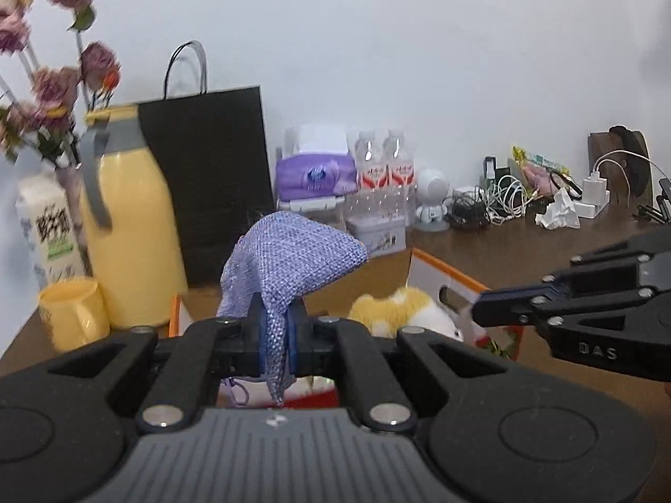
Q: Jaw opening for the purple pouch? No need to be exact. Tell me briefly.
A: The true width of the purple pouch is 76 millimetres.
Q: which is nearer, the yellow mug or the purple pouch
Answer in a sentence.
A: Measured from the camera, the closer of the yellow mug and the purple pouch is the yellow mug.
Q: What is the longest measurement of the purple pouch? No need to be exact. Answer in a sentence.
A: The true length of the purple pouch, not its pixel size, is 135 millimetres.
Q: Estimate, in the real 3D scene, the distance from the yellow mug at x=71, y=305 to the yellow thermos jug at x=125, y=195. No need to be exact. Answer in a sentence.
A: From the yellow mug at x=71, y=305 to the yellow thermos jug at x=125, y=195 it is 163 millimetres.
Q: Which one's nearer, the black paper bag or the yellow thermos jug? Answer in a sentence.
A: In this photo, of the black paper bag and the yellow thermos jug, the one closer to the camera is the yellow thermos jug.
